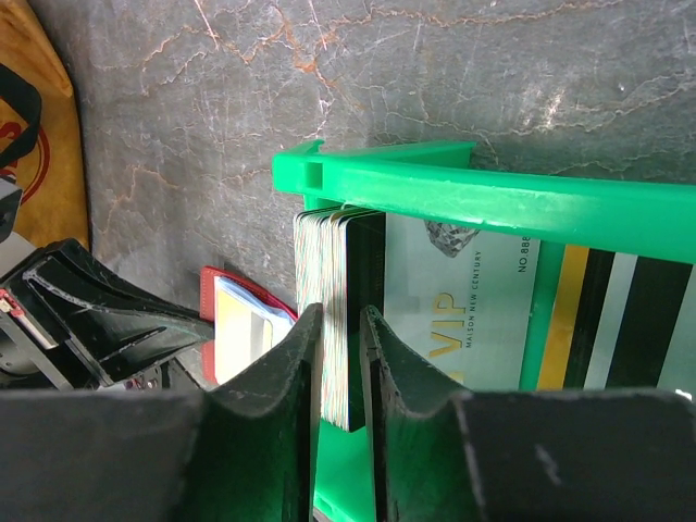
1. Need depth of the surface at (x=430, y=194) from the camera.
around 9.8 cm
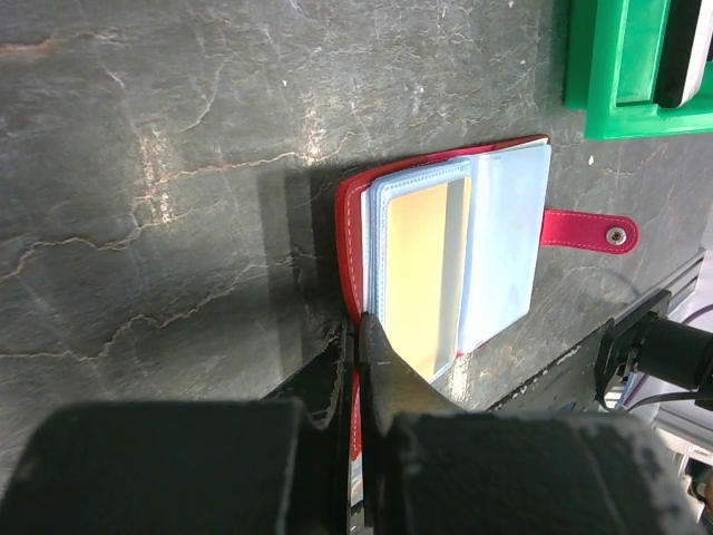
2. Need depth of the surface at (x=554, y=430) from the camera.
around 3.2 cm
